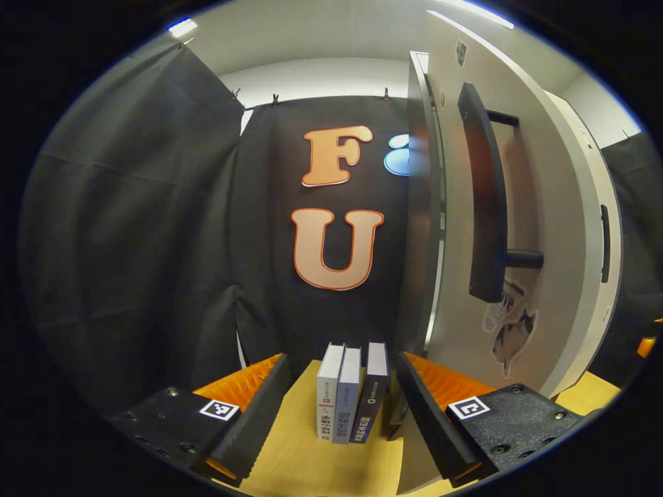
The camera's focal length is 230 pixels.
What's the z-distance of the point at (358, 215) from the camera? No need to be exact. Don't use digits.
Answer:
Seventy-four centimetres.
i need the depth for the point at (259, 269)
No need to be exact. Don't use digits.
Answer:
Eighty centimetres.
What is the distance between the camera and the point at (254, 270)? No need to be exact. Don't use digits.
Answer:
Seventy-nine centimetres.
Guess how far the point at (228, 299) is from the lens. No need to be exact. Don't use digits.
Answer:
Seventy-five centimetres.
